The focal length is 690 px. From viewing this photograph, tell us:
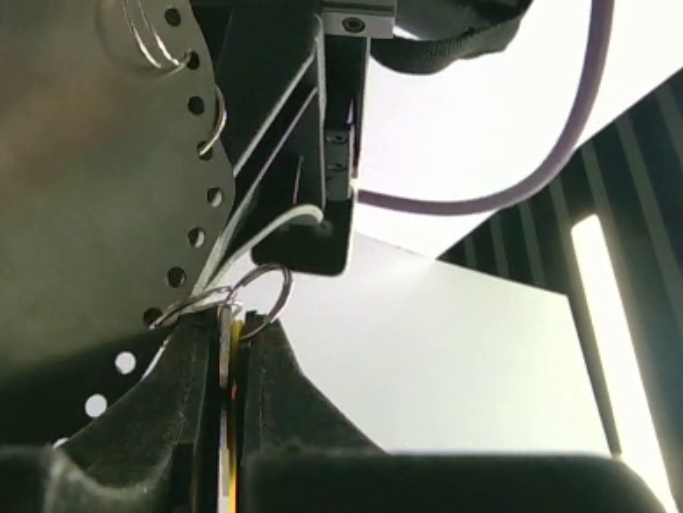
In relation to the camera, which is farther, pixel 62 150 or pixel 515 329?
pixel 515 329

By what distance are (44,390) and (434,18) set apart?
200 millimetres

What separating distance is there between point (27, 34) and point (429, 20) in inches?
6.74

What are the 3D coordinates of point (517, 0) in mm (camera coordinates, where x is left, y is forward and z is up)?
(-64, 260, 95)

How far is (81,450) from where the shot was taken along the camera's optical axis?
73mm

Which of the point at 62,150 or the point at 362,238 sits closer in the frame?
the point at 62,150

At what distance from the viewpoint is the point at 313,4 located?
0.16m

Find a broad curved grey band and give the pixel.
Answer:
(14, 218)

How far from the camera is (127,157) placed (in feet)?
0.45

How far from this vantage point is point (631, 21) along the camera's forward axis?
0.67m

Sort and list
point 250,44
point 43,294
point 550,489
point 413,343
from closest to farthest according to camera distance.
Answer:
point 550,489 → point 43,294 → point 250,44 → point 413,343

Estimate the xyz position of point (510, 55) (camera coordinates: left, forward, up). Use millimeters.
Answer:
(-164, 689, 197)

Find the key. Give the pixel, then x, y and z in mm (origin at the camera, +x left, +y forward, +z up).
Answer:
(229, 345), at (19, 118, -15)

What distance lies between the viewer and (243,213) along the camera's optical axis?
0.19 m

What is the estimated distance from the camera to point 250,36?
158mm

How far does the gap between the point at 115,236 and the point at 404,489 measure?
113 mm

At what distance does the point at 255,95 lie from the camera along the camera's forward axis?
0.503 feet

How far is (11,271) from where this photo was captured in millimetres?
124

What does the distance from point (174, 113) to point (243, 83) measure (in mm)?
19
